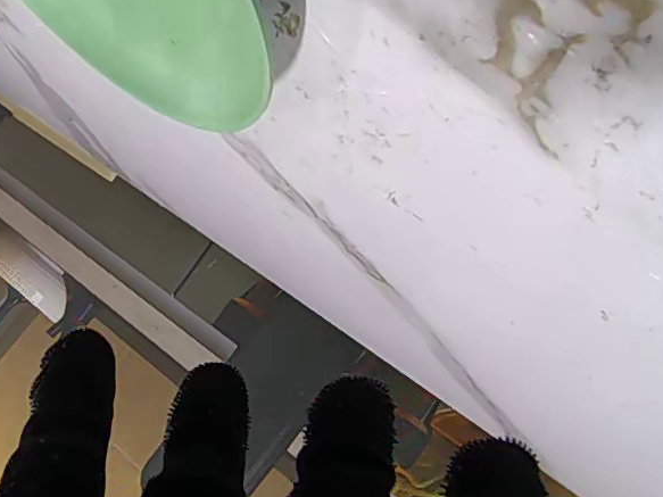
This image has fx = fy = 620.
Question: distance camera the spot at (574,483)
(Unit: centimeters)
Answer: 42.5 centimeters.

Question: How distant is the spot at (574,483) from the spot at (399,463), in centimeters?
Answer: 11.4 centimeters.

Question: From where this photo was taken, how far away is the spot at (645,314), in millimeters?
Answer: 227 millimeters.

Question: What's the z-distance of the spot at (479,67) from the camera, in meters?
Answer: 0.184 meters.

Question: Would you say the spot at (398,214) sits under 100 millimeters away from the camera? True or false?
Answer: False.

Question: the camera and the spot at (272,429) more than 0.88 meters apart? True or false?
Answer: False.

